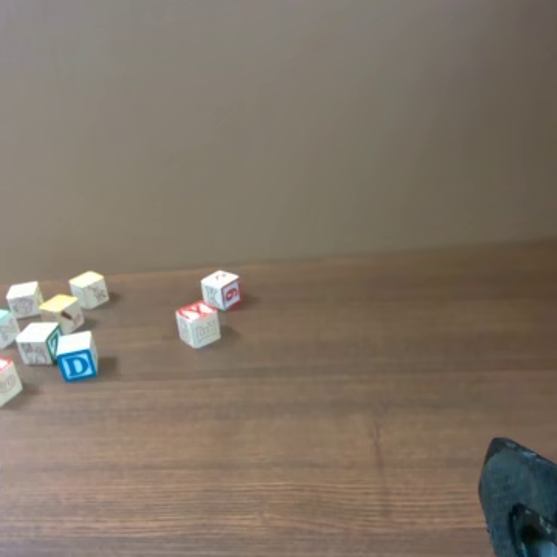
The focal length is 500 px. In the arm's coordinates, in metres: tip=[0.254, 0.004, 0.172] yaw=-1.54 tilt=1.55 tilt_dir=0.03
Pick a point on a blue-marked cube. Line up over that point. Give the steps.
Blue-marked cube: pixel (78, 348)
Going straight down, the gripper lands: below the picture
Error right in the picture ≈ -0.158 m
Error up in the picture ≈ 0.296 m
Picture right, in the arm's axes = (cos(yaw), sin(yaw)) = (cos(-1.54), sin(-1.54)) = (0.031, -1.000)
Picture up, in the arm's axes = (-sin(yaw), cos(yaw)) = (1.000, 0.031)
Move = error right × picture right + error up × picture up = -0.158 × (0.031, -1.000) + 0.296 × (1.000, 0.031) = (0.291, 0.167) m
New position = tip + move = (0.254, 0.004) + (0.291, 0.167) = (0.545, 0.171) m
Distance to move = √(0.291² + 0.167²) = 0.336 m
Lined up to begin with (within 0.02 m)? 0.336 ≥ 0.02, so no
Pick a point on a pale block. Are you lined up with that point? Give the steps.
Pale block: pixel (39, 334)
Going straight down, the gripper lands: below the picture
Error right in the picture ≈ -0.203 m
Error up in the picture ≈ 0.324 m
Picture right, in the arm's axes = (cos(yaw), sin(yaw)) = (cos(-1.54), sin(-1.54)) = (0.031, -1.000)
Picture up, in the arm's axes = (-sin(yaw), cos(yaw)) = (1.000, 0.031)
Move = error right × picture right + error up × picture up = -0.203 × (0.031, -1.000) + 0.324 × (1.000, 0.031) = (0.318, 0.213) m
New position = tip + move = (0.254, 0.004) + (0.318, 0.213) = (0.572, 0.217) m
Distance to move = √(0.318² + 0.213²) = 0.383 m
Lined up (within 0.02 m)? 0.383 ≥ 0.02, so no
